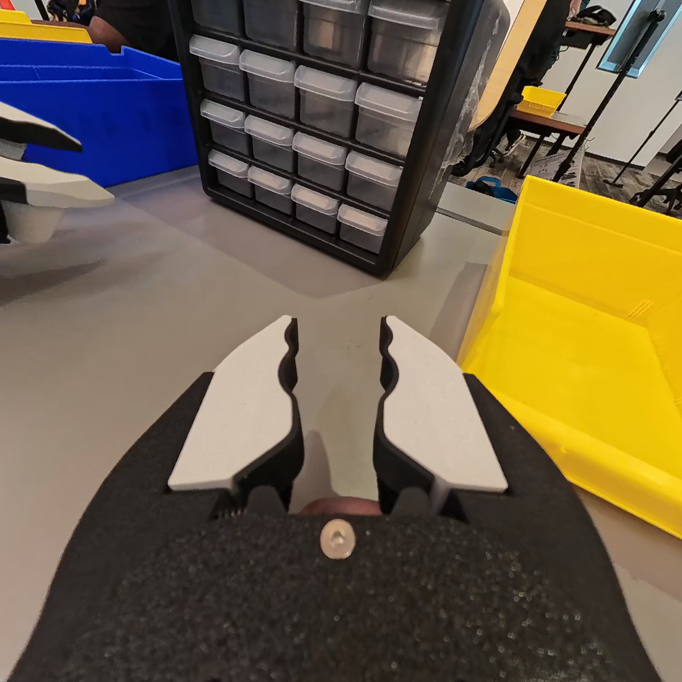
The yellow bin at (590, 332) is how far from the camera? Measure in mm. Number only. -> 309
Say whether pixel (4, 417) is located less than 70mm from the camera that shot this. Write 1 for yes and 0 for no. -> 0
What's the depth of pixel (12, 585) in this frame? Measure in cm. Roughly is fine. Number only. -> 12
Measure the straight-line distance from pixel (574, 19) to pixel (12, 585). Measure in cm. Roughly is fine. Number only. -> 448
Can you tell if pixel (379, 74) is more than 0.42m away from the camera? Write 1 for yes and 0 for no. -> 0
